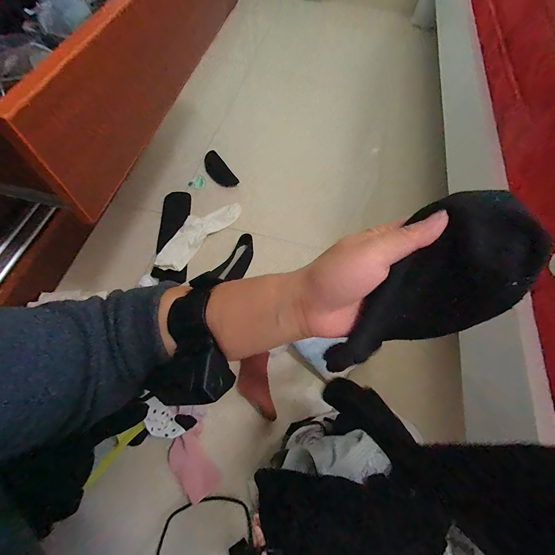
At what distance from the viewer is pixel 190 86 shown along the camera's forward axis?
1.076 meters

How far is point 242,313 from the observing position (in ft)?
0.700

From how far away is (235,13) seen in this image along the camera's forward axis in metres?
1.409

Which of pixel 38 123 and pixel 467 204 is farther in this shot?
pixel 38 123

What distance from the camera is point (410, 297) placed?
194 millimetres

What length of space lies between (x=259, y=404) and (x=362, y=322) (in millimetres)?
466

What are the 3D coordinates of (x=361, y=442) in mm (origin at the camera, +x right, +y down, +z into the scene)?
(134, 261, 444)

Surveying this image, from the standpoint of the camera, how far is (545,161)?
0.430 m

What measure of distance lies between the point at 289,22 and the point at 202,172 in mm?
1304

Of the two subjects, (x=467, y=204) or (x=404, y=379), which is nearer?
(x=467, y=204)

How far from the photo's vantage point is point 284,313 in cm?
20.6

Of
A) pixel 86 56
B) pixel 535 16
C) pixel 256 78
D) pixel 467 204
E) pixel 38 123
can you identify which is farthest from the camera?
pixel 256 78

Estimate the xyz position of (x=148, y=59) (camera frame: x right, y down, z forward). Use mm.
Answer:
(-203, -345, 443)

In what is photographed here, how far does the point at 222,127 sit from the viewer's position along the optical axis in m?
0.996

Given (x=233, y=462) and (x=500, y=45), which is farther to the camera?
(x=500, y=45)

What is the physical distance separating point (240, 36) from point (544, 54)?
131.3cm

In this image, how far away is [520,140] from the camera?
1.617ft

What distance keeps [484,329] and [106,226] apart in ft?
3.064

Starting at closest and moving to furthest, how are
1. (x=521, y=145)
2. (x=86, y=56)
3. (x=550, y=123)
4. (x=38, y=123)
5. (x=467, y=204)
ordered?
(x=467, y=204) → (x=38, y=123) → (x=86, y=56) → (x=550, y=123) → (x=521, y=145)

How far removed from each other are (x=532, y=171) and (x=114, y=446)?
85.1 cm

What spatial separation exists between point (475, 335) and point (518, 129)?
14.96 inches

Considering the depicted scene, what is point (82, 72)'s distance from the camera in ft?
1.106

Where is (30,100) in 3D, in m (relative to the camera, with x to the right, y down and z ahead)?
(-0.249, -0.179, 0.283)
